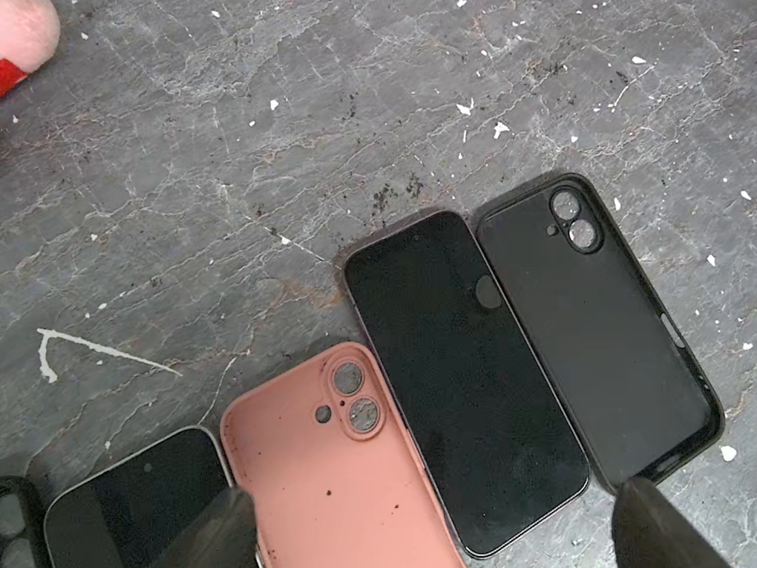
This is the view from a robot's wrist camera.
Q: Side offset from my fingertips to the black phone case at pixel 608,343?
(A) left 92 mm (B) right 92 mm
A: B
Q: How much more must the gripper move forward for its fingers to be level with the black phone case at pixel 608,343?
(A) 81 mm (B) 150 mm
A: B
